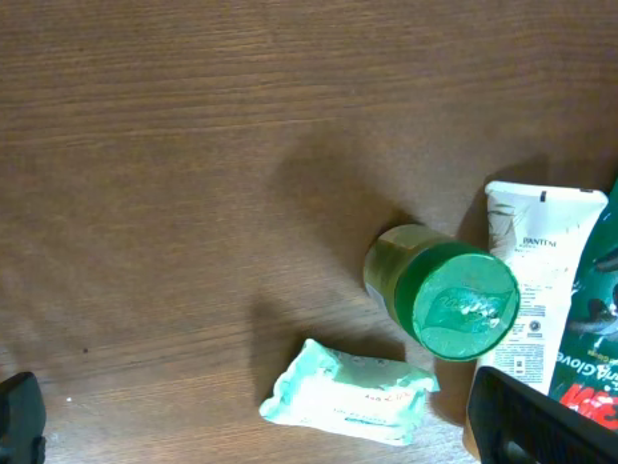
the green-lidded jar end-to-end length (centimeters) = 10
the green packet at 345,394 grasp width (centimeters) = 6
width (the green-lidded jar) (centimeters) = 6
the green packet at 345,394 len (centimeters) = 11
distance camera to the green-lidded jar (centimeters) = 24
